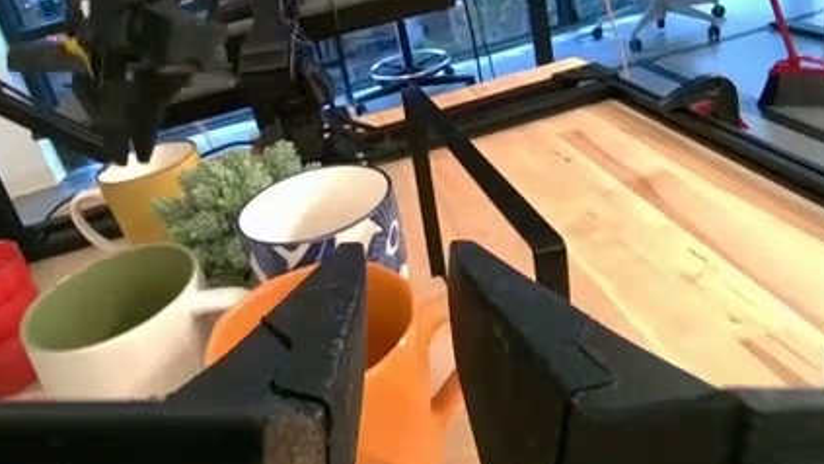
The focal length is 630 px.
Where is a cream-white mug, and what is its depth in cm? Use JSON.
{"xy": [92, 324], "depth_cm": 36.5}
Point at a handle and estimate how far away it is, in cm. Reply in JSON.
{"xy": [429, 320], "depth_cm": 25.1}
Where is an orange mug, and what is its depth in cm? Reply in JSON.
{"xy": [408, 412], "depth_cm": 23.8}
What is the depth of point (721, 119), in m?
0.609
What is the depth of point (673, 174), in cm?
56.2
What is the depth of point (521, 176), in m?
0.629
